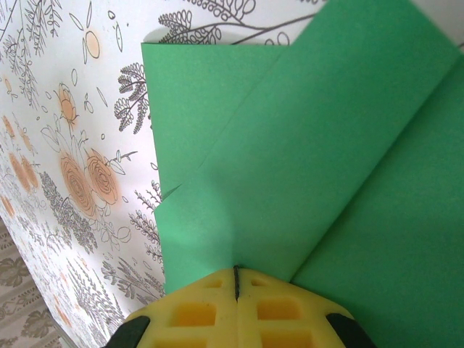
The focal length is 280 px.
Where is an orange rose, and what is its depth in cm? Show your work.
Pixel: (80, 190)
Opposite edges: (63, 155), (91, 216)
Apparent size = sqrt((91 - 63)**2 + (216 - 155)**2) = 67 px
Real size ~ 4.0 cm
Depth = focal length * real size / apparent size = 280 * 4.0 / 67 = 16.7 cm
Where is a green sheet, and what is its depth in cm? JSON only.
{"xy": [274, 137], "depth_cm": 6.4}
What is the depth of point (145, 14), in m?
0.078
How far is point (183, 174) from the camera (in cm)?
9.2
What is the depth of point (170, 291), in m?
0.129
